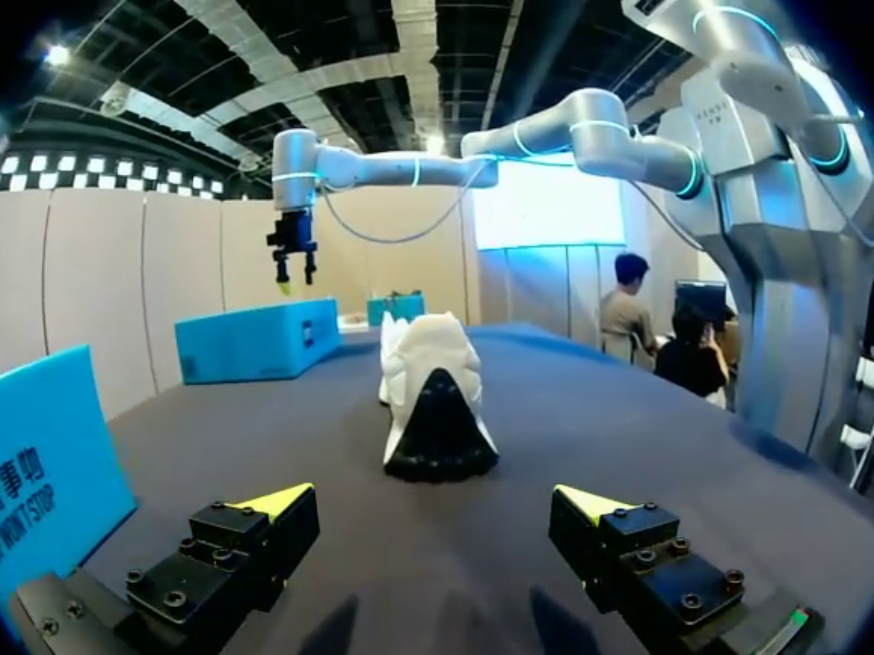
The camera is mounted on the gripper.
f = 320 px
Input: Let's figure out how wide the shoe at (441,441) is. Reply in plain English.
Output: The shoe at (441,441) measures 75 mm across.
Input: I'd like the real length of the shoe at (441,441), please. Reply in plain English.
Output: The estimated length of the shoe at (441,441) is 125 mm.
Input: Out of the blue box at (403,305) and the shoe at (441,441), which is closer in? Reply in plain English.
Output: Measured from the camera, the closer of the blue box at (403,305) and the shoe at (441,441) is the shoe.
